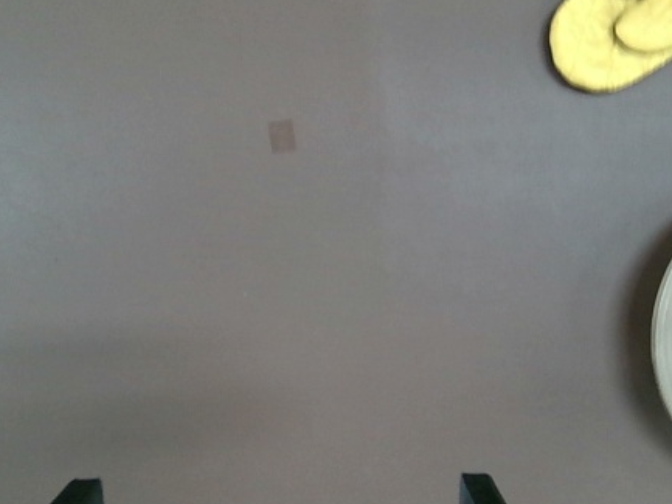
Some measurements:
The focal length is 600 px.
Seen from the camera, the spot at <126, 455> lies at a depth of 0.589 m.
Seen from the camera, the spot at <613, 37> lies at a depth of 0.573 m.
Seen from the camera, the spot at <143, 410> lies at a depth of 0.588 m.
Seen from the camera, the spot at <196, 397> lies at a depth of 0.589 m.
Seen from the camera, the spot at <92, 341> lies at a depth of 0.585 m.
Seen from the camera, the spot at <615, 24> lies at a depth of 0.570 m.
